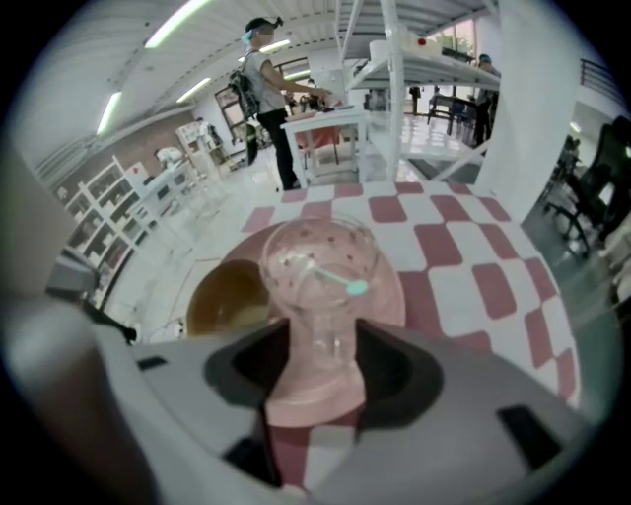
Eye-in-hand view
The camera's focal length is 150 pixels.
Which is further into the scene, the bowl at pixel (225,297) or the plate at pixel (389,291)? the bowl
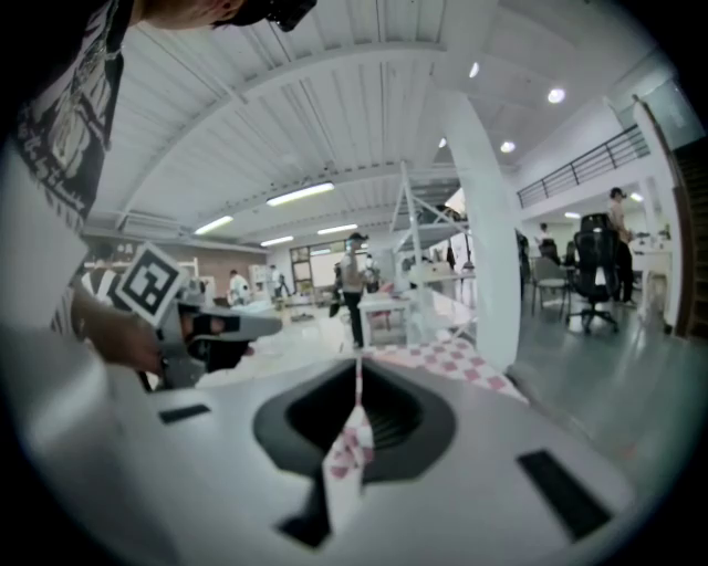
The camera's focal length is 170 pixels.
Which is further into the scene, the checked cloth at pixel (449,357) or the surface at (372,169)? the surface at (372,169)
